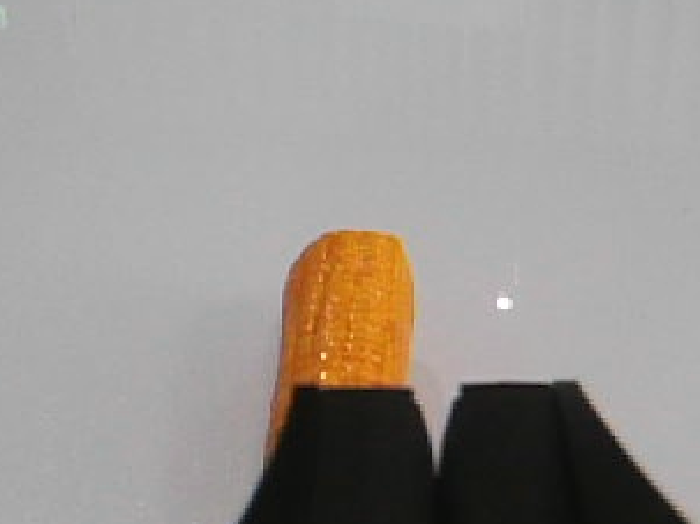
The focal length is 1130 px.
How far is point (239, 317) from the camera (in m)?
0.417
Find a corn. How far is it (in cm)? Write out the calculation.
Location: (347, 315)
Opposite edges: (283, 339), (412, 352)
Size in the image = sqrt((412 - 283)^2 + (352 - 339)^2) = 130 px
Real size ≈ 4.0 cm
Depth = focal length * real size / size in the image = 1130 * 4.0 / 130 = 34.8 cm
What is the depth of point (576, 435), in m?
0.107
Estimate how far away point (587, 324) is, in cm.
41.7
